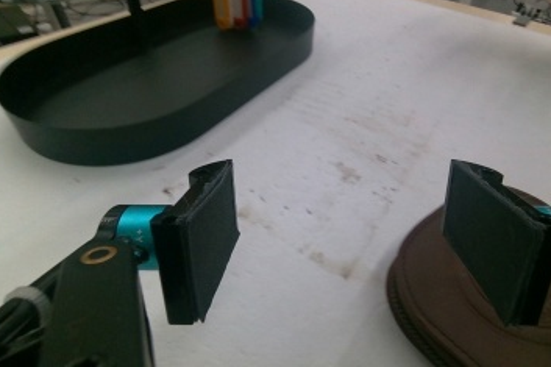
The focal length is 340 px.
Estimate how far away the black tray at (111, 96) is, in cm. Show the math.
Real size: about 27.8 cm
Opposite edges: (18, 130), (312, 21)
Size in pixels = sqrt((312 - 18)^2 + (130 - 21)^2) = 314 px
Distance = focal length * real size / size in pixels = 340 * 27.8 / 314 = 30.1 cm
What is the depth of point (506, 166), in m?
0.251
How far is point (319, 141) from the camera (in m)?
0.255
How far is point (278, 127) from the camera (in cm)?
26.4
